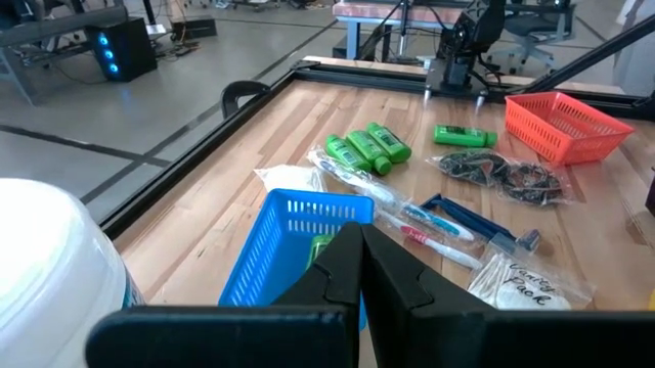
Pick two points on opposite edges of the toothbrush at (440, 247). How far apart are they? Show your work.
True span ~ 11.3 cm
Opposite edges: (385, 219), (479, 267)
Apparent span = sqrt((479 - 385)**2 + (267 - 219)**2) = 106 px
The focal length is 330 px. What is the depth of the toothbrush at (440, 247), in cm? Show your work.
Distance = focal length * true span / apparent span = 330 * 11.3 / 106 = 35.2 cm
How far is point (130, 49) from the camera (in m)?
3.408
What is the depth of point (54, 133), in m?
2.528
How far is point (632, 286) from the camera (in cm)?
33.1
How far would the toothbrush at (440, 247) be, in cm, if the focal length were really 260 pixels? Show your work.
Distance = focal length * true span / apparent span = 260 * 11.3 / 106 = 27.7 cm
